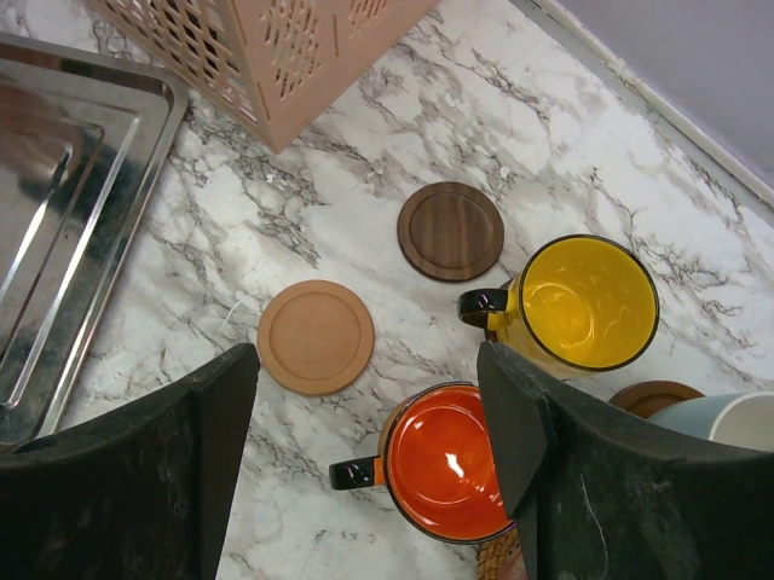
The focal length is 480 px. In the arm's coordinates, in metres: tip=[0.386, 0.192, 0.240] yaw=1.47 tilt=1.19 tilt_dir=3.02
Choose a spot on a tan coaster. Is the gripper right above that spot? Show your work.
Tan coaster: pixel (316, 336)
Spot straight below the gripper: (362, 405)
Gap right in the picture ≈ -0.036 m
Gap up in the picture ≈ 0.052 m
Picture right, in the arm's axes = (cos(yaw), sin(yaw)) = (cos(1.47), sin(1.47)) = (0.101, 0.995)
Picture up, in the arm's axes = (-sin(yaw), cos(yaw)) = (-0.995, 0.101)
Move = gap right × picture right + gap up × picture up = -0.036 × (0.101, 0.995) + 0.052 × (-0.995, 0.101) = (-0.055, -0.031) m
Target = tip + move = (0.386, 0.192) + (-0.055, -0.031) = (0.331, 0.161) m
Distance to move = √((-0.055)² + (-0.031)²) = 0.063 m
Lined up (within 0.02 m)? 0.063 ≥ 0.02, so no
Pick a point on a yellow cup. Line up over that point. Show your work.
Yellow cup: pixel (587, 302)
Spot straight below the gripper: (362, 405)
Gap right in the picture ≈ 0.172 m
Gap up in the picture ≈ 0.074 m
Picture right, in the arm's axes = (cos(yaw), sin(yaw)) = (cos(1.47), sin(1.47)) = (0.101, 0.995)
Picture up, in the arm's axes = (-sin(yaw), cos(yaw)) = (-0.995, 0.101)
Move = gap right × picture right + gap up × picture up = 0.172 × (0.101, 0.995) + 0.074 × (-0.995, 0.101) = (-0.056, 0.179) m
Target = tip + move = (0.386, 0.192) + (-0.056, 0.179) = (0.330, 0.371) m
Distance to move = √((-0.056)² + 0.179²) = 0.188 m
Already lined up (within 0.02 m)? 0.188 ≥ 0.02, so no
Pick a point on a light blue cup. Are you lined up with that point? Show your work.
Light blue cup: pixel (738, 421)
Spot straight below the gripper: (362, 405)
Gap right in the picture ≈ 0.223 m
Gap up in the picture ≈ -0.019 m
Picture right, in the arm's axes = (cos(yaw), sin(yaw)) = (cos(1.47), sin(1.47)) = (0.101, 0.995)
Picture up, in the arm's axes = (-sin(yaw), cos(yaw)) = (-0.995, 0.101)
Move = gap right × picture right + gap up × picture up = 0.223 × (0.101, 0.995) + (-0.019) × (-0.995, 0.101) = (0.041, 0.220) m
Target = tip + move = (0.386, 0.192) + (0.041, 0.220) = (0.427, 0.412) m
Distance to move = √(0.041² + 0.220²) = 0.224 m
Lined up (within 0.02 m)? 0.224 ≥ 0.02, so no
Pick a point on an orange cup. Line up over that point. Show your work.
Orange cup: pixel (455, 465)
Spot straight below the gripper: (362, 405)
Gap right in the picture ≈ 0.067 m
Gap up in the picture ≈ -0.045 m
Picture right, in the arm's axes = (cos(yaw), sin(yaw)) = (cos(1.47), sin(1.47)) = (0.101, 0.995)
Picture up, in the arm's axes = (-sin(yaw), cos(yaw)) = (-0.995, 0.101)
Move = gap right × picture right + gap up × picture up = 0.067 × (0.101, 0.995) + (-0.045) × (-0.995, 0.101) = (0.052, 0.062) m
Target = tip + move = (0.386, 0.192) + (0.052, 0.062) = (0.438, 0.254) m
Distance to move = √(0.052² + 0.062²) = 0.081 m
Already lined up (within 0.02 m)? 0.081 ≥ 0.02, so no
